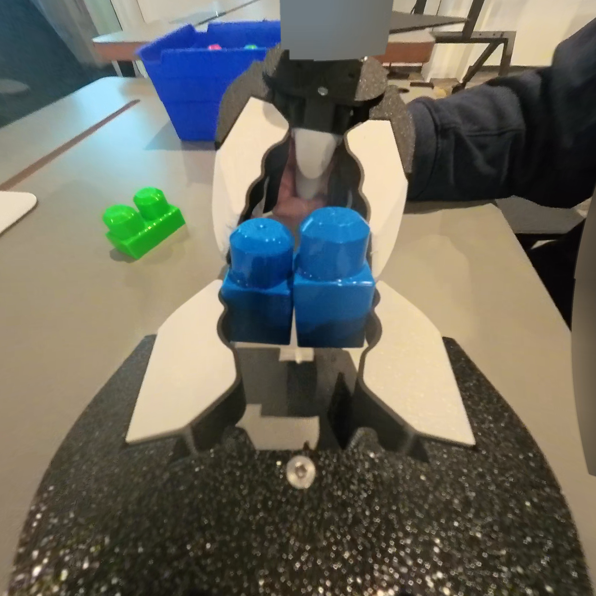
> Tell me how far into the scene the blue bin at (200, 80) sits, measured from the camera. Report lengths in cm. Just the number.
32.0
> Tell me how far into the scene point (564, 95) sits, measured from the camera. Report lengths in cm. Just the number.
21.8
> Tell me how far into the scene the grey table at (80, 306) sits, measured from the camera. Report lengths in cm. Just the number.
20.4
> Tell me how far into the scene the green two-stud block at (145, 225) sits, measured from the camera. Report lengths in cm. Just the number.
23.5
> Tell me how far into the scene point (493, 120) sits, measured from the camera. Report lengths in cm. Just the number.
23.7
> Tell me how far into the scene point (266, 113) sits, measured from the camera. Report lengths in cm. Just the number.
13.4
